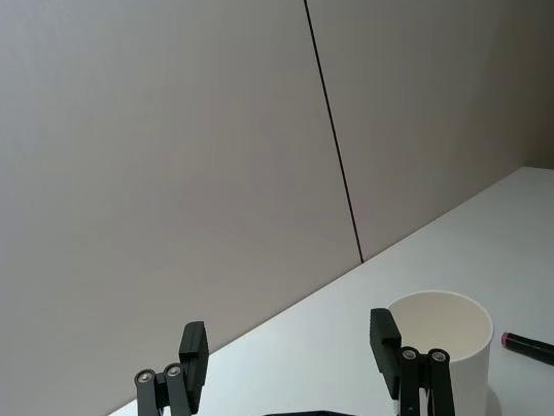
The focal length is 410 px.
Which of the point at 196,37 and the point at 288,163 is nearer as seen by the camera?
the point at 196,37

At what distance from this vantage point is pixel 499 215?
0.666 meters

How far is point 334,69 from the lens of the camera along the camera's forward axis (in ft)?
1.787

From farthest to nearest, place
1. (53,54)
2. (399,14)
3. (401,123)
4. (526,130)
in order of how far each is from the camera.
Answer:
1. (526,130)
2. (401,123)
3. (399,14)
4. (53,54)

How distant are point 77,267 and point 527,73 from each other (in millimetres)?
795

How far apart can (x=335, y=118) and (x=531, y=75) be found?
441 mm

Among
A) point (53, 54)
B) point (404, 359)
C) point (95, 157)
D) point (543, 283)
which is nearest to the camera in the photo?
point (404, 359)

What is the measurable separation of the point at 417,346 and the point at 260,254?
0.238 metres

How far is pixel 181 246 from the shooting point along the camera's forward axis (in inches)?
19.24

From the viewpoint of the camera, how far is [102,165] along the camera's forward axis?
0.424 metres

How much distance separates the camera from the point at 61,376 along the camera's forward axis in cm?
44.7

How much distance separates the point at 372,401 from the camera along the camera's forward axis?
0.411m

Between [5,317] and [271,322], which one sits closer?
[5,317]

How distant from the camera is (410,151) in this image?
2.117 feet

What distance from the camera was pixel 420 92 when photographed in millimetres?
626

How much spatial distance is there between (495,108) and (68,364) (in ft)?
2.492

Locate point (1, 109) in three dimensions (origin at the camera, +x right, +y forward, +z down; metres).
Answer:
(-0.257, 0.368, -0.091)

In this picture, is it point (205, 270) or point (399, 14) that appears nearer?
point (205, 270)

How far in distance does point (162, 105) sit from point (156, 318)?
0.252 m

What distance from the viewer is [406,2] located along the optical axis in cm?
57.3

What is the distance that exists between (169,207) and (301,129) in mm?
200

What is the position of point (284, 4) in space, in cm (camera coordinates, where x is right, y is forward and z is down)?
(0.9, 49.1, -25.1)

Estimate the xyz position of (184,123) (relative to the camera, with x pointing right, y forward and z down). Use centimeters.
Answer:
(-10.5, 46.0, -9.7)
